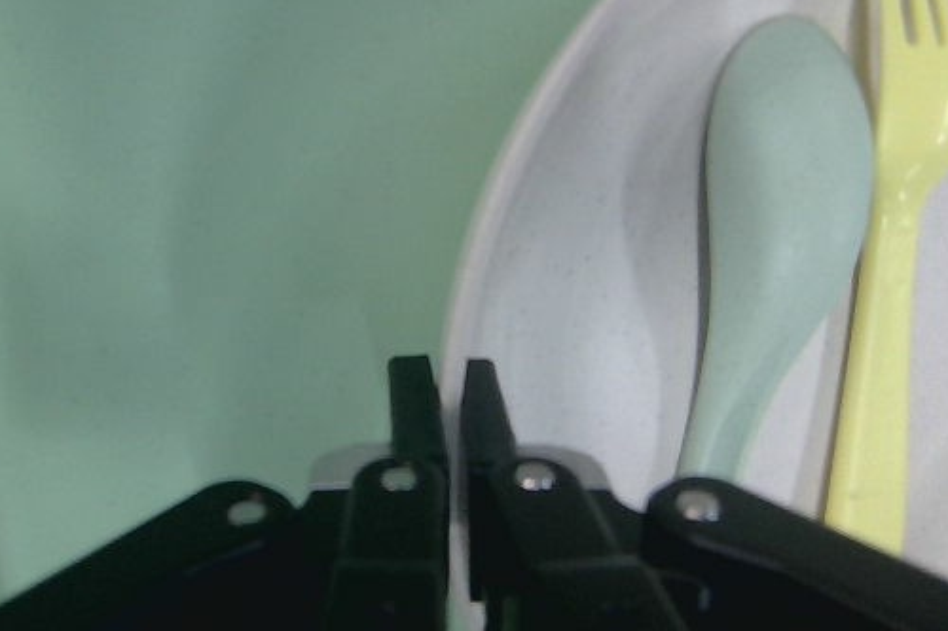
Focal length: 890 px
How much distance separates the camera from the yellow fork near (922,116) in cm?
16.9

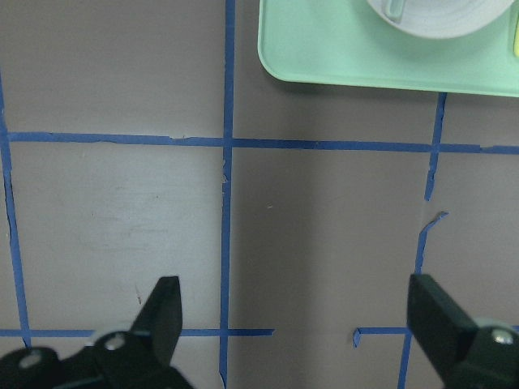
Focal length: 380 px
How much distance separates the camera from the plate near (435,19) in cm?
39.4

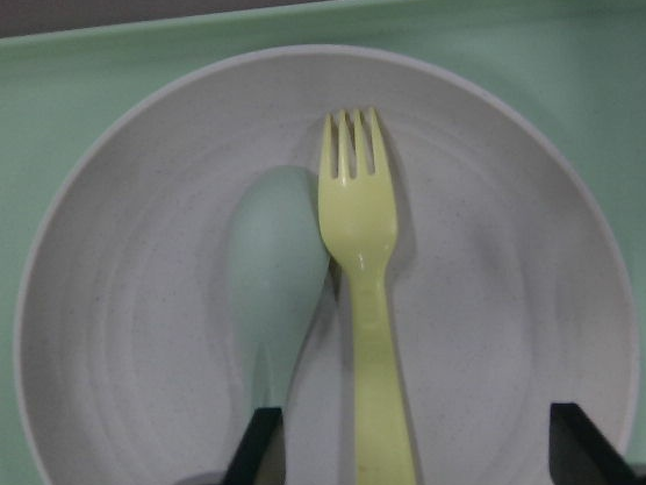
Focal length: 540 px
How much distance separates the camera from the yellow fork near (354,198) in cm?
17.4

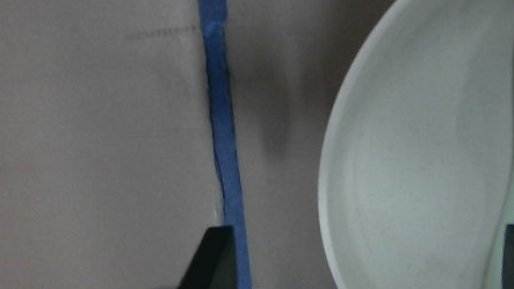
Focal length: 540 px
How much distance separates the camera from the plate near (418,151) in cm?
21.2

